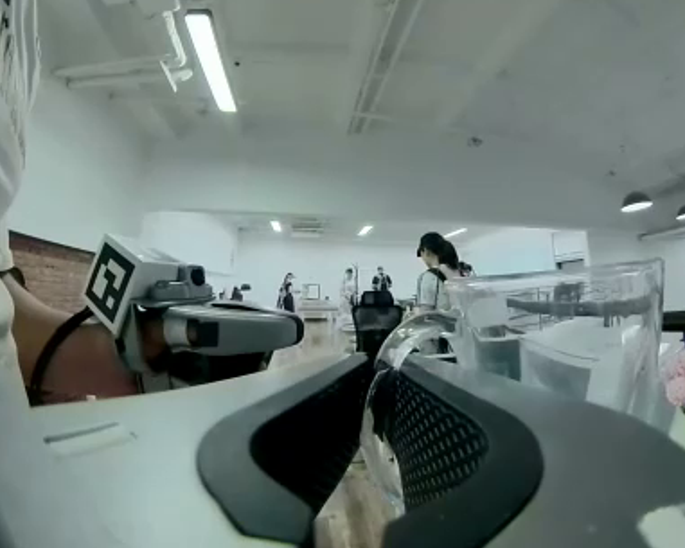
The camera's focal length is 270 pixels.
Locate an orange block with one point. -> I can't find the orange block in this picture.
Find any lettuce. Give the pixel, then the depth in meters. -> I can't see the lettuce here.
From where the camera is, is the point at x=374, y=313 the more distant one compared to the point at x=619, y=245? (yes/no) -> No
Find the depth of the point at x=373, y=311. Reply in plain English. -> Estimated at 2.84 metres.
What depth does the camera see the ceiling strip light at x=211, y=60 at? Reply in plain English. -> The depth is 1.62 metres.
